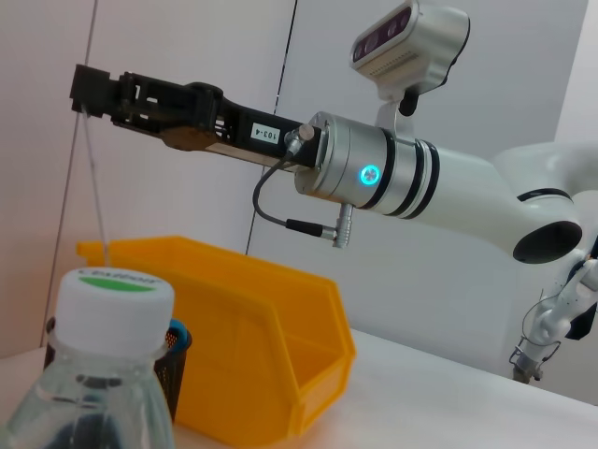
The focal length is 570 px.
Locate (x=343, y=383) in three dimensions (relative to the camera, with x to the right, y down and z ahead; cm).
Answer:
(4.5, 14.0, 50.8)

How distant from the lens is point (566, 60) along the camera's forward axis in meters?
0.75

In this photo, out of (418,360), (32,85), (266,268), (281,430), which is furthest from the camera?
(418,360)

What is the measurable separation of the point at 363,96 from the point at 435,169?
421mm

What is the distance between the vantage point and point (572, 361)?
229.6 centimetres

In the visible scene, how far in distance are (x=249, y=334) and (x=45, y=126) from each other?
25.9cm

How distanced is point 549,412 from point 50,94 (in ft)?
2.03

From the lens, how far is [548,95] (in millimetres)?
757

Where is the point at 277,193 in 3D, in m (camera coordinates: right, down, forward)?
(-0.023, -0.054, 0.894)

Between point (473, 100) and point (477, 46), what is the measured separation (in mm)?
73

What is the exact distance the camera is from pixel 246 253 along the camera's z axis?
92.0 centimetres

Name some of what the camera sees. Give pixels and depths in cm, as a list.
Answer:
- ruler (96, 191): 57.0 cm

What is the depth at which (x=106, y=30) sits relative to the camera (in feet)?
1.75

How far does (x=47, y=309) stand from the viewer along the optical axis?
54.5cm

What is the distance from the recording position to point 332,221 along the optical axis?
0.87m

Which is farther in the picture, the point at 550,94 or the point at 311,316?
the point at 550,94

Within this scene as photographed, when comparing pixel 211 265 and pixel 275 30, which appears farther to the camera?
pixel 275 30

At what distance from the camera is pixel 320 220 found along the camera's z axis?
872 mm
